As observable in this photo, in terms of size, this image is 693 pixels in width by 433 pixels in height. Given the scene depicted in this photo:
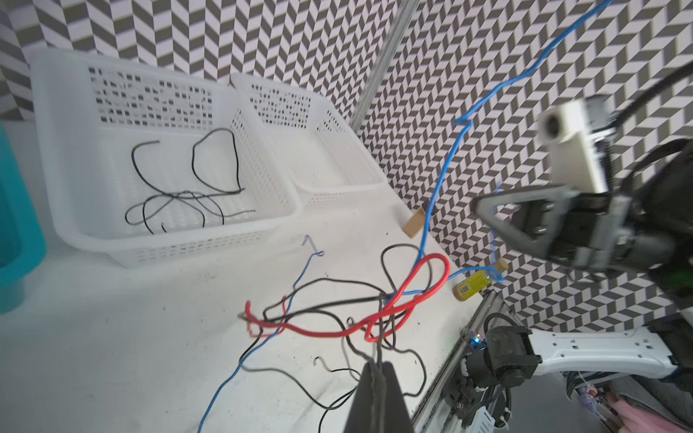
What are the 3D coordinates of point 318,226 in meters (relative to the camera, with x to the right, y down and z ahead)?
(-0.121, -0.018, 0.559)

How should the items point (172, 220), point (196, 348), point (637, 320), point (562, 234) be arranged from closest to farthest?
point (562, 234)
point (196, 348)
point (172, 220)
point (637, 320)

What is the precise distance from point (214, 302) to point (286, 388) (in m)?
0.161

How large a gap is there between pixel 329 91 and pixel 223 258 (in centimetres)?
57.7

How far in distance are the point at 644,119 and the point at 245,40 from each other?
81.5 cm

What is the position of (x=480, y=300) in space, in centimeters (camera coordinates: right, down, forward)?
(30.1, 16.8, 68.0)

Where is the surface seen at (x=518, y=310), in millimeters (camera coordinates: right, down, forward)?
(422, 200, 707)

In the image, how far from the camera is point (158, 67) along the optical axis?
1.454ft

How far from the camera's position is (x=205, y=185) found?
47.7cm

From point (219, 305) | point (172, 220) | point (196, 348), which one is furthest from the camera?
point (172, 220)

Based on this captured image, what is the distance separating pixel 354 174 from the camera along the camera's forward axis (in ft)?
2.194

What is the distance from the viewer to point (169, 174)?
1.491 ft

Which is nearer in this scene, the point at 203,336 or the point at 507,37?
the point at 203,336

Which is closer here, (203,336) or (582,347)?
(203,336)

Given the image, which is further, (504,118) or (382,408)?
(504,118)

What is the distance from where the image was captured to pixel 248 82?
0.561 m

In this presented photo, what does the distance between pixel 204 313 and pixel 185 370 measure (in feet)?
0.230

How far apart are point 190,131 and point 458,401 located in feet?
2.454

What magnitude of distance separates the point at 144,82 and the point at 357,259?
50.6cm

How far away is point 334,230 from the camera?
1.893ft

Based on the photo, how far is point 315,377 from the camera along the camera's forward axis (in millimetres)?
373

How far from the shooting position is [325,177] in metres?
0.682

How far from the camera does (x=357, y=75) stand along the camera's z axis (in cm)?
77.2
